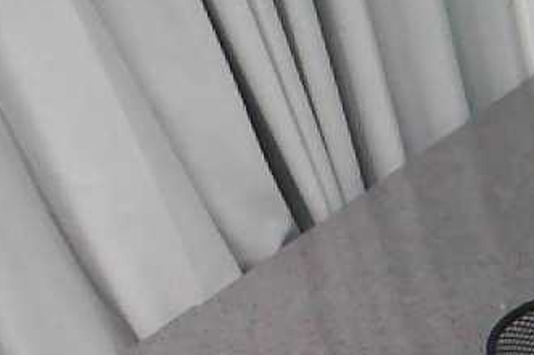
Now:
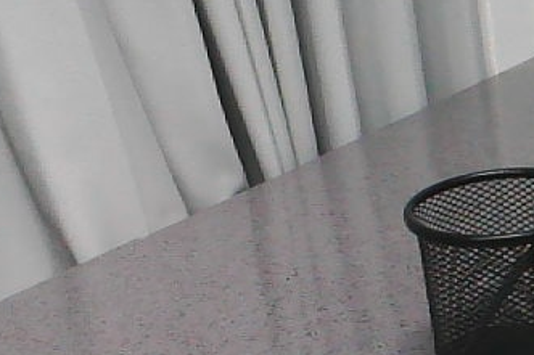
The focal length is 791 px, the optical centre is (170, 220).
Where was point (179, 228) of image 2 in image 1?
[235, 292]
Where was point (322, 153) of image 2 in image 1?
[368, 186]
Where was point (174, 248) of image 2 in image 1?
[234, 319]
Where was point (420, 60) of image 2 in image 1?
[459, 71]
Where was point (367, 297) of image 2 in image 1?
out of view
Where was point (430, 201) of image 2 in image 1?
[510, 329]
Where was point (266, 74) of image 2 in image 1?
[304, 119]
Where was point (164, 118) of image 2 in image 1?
[206, 175]
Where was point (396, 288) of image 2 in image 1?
out of view
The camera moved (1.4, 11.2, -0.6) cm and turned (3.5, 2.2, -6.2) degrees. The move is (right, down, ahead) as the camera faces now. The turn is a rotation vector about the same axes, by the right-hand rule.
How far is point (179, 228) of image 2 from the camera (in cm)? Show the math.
Match in image 1: (235, 292)
Lens distortion: small
Corrected for the turn = (235, 292) rotated by (-3.5, -2.2, 6.2) degrees = (194, 346)
Shift in y = 346 − 228 = 118 px
Pixels from centre = 346 − 220 = 126 px
Depth = (focal length × move down − pixels from centre × move ahead) / shift = (791 × 11.2 − 126 × (-0.6)) / 118 = (8859.2 − (-75.6)) / 118 = 8934.8 / 118 = 75.7 cm
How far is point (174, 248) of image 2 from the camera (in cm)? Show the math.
Match in image 1: (234, 319)
Lens distortion: small
Corrected for the turn = (234, 319) rotated by (-3.5, -2.2, 6.2) degrees = (190, 373)
Shift in y = 373 − 248 = 125 px
Pixels from centre = 373 − 220 = 153 px
Depth = (focal length × move down − pixels from centre × move ahead) / shift = (791 × 11.2 − 153 × (-0.6)) / 125 = (8859.2 − (-91.8)) / 125 = 8951 / 125 = 71.6 cm
